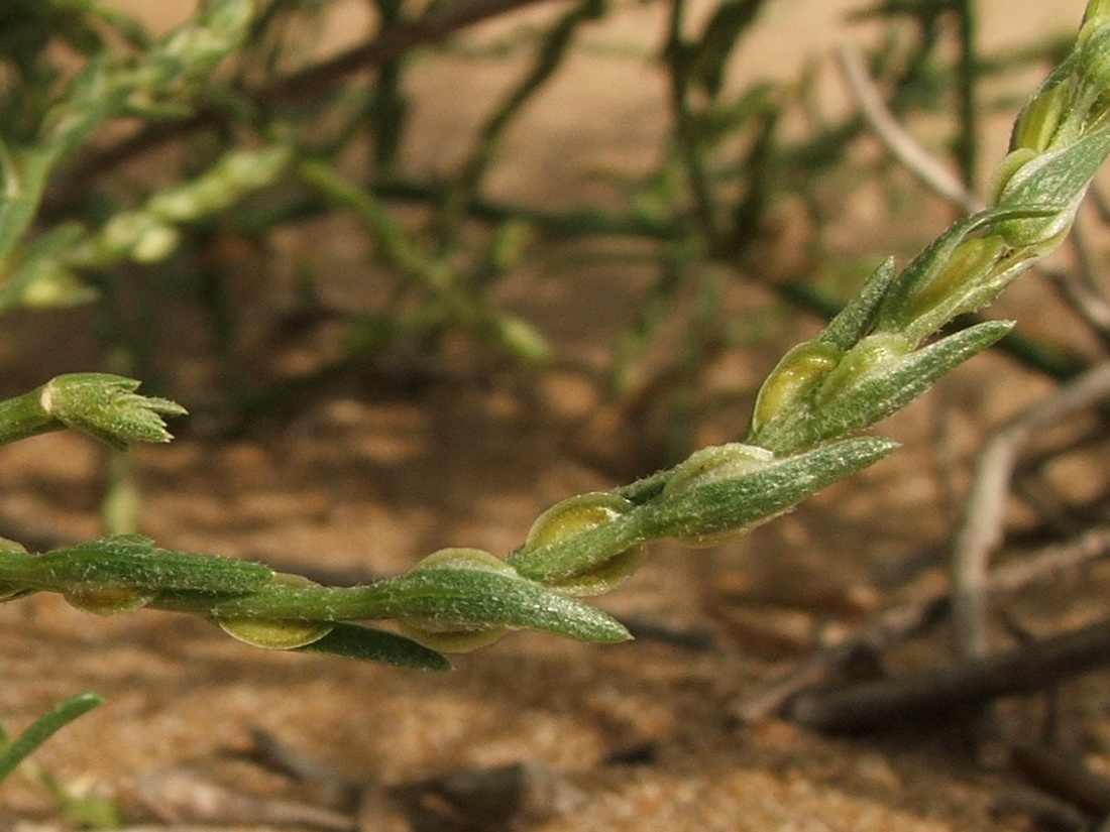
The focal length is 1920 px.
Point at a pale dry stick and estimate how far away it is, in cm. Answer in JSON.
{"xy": [900, 135], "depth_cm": 12.4}
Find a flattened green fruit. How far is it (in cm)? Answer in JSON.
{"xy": [276, 627], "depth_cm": 6.2}
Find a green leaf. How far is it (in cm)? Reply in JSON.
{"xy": [131, 568], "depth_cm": 6.0}
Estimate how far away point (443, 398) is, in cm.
16.9
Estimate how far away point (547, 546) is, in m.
0.062
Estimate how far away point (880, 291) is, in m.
0.063
